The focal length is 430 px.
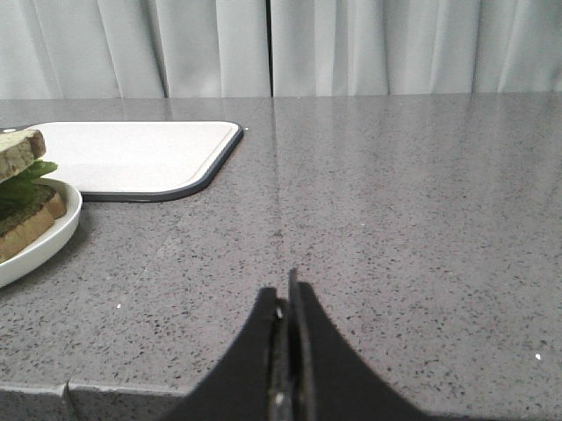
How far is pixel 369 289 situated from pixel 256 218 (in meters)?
0.121

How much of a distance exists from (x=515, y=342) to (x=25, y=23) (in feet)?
2.822

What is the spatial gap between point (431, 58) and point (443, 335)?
583 millimetres

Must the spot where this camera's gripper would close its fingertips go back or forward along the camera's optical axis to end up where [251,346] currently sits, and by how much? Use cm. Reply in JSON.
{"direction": "back", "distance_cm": 3.4}

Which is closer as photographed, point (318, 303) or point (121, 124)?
point (318, 303)

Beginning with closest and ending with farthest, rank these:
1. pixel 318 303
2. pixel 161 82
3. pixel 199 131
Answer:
pixel 318 303, pixel 199 131, pixel 161 82

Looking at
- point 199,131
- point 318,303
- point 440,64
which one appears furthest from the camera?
point 440,64

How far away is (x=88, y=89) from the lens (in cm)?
80.0

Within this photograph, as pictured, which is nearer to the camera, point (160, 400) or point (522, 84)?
point (160, 400)

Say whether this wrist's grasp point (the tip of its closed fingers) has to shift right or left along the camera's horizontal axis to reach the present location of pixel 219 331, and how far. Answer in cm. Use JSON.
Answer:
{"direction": "left", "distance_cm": 3.5}

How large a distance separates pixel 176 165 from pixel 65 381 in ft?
0.897

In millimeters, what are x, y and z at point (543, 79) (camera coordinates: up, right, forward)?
(195, 428, 702)

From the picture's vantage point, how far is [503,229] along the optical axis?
1.048 feet

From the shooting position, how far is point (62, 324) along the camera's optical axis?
0.802ft

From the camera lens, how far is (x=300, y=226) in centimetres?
33.5

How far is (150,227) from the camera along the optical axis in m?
0.343

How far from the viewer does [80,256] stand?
0.309 meters

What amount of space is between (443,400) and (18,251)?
0.286 metres

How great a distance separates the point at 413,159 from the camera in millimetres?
459

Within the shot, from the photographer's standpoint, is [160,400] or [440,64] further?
[440,64]

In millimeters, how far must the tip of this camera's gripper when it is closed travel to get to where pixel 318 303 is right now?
21

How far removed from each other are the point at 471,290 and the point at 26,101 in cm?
82.9

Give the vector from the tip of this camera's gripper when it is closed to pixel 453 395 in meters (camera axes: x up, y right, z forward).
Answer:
(-0.054, 0.074, 0.076)

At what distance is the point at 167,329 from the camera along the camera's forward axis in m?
0.237

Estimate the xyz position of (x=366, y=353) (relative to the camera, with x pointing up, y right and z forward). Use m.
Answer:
(-0.076, 0.044, 0.216)

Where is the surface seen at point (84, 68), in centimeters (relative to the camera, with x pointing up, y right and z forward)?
(23.7, -34.7, 78.3)

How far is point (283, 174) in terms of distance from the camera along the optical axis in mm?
433
